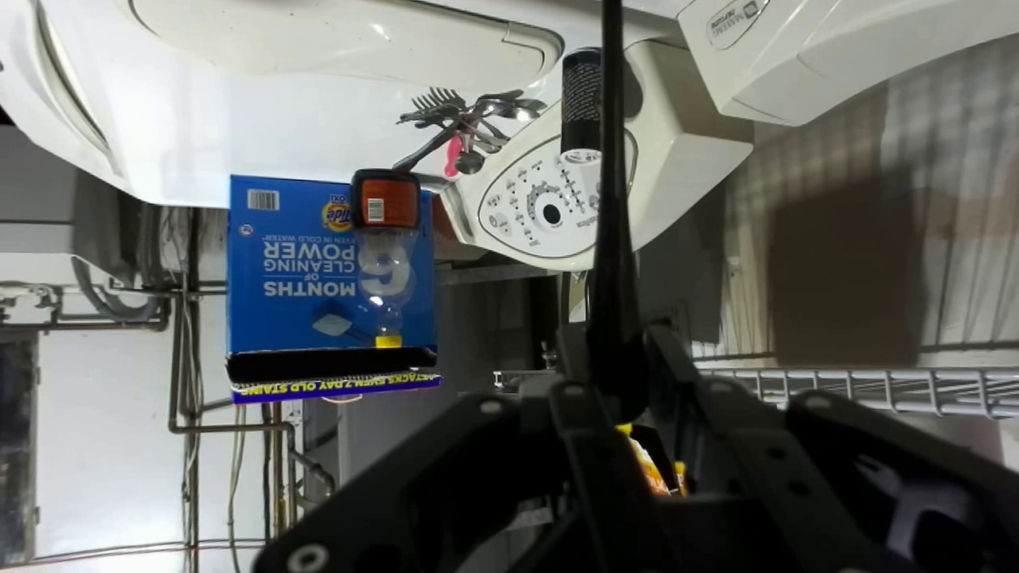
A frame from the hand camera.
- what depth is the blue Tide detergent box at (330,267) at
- 0.858 m
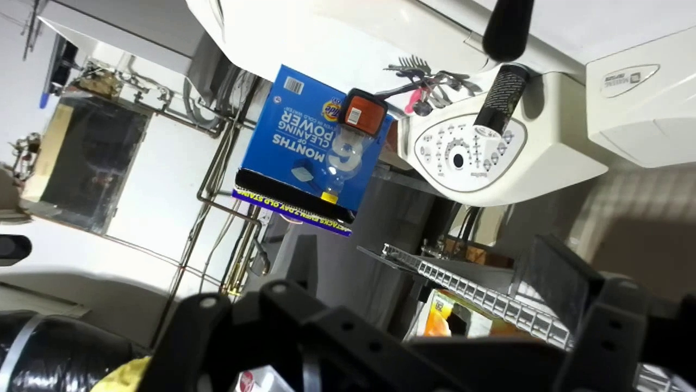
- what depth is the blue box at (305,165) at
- 0.922 m
